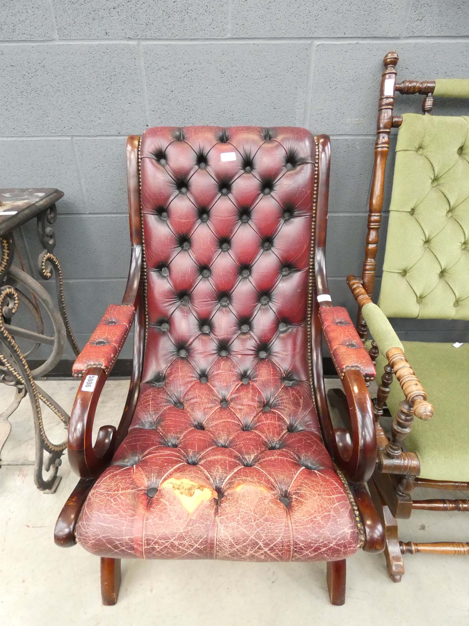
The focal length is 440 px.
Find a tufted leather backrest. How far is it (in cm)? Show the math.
Location: (226, 252)
Opposite edges: (226, 128), (226, 391)
Size in pixels = 391 - 128 = 263 px
Real size ≈ 61.1 cm
Depth = focal length × real size / size in pixels = 440 × 61.1 / 263 = 102.2 cm
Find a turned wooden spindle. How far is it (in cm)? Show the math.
Location: (379, 178)
Opposite edges: (361, 338), (391, 53)
Size in pixels = √((391 - 361)² + (338 - 53)²) = 287 px
Real size ≈ 70.0 cm
Depth = focal length × real size / size in pixels = 440 × 70.0 / 287 = 107.3 cm
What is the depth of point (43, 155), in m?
1.168
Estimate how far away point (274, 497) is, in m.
0.751
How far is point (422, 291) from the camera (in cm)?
109.1
